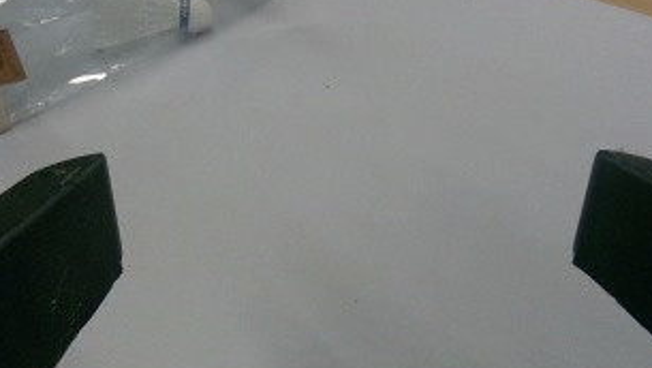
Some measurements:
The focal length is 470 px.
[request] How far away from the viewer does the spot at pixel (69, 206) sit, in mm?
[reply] 71 millimetres.
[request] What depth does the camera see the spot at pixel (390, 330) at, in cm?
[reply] 19.0 centimetres.
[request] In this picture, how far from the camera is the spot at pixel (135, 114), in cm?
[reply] 28.5 centimetres.
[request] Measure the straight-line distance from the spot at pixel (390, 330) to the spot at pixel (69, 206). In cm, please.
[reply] 14.7 centimetres.
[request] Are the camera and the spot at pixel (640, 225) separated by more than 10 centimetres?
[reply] No.
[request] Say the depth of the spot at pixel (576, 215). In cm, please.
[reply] 22.3 centimetres.
